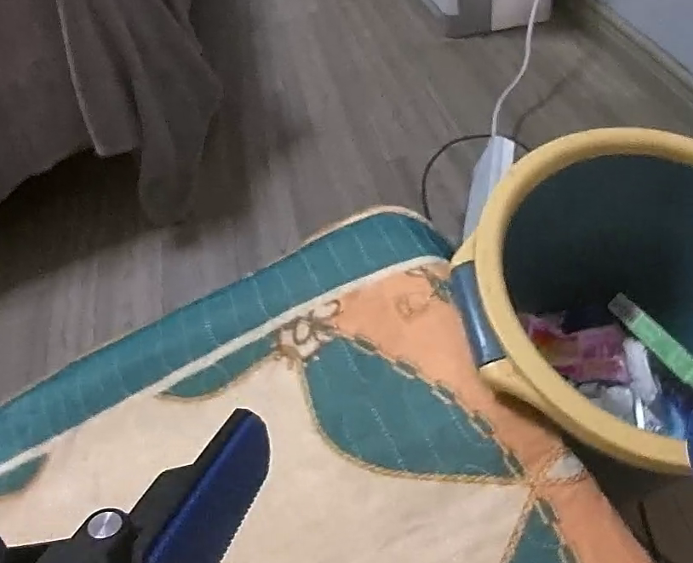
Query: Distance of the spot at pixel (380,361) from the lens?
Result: Around 309 mm.
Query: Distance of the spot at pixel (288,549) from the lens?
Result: Around 262 mm.
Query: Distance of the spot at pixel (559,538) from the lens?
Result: Around 222 mm.
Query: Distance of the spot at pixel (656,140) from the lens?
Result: Around 333 mm.
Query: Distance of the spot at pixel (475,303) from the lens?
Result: Around 280 mm.
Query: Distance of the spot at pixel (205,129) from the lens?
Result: Around 841 mm.
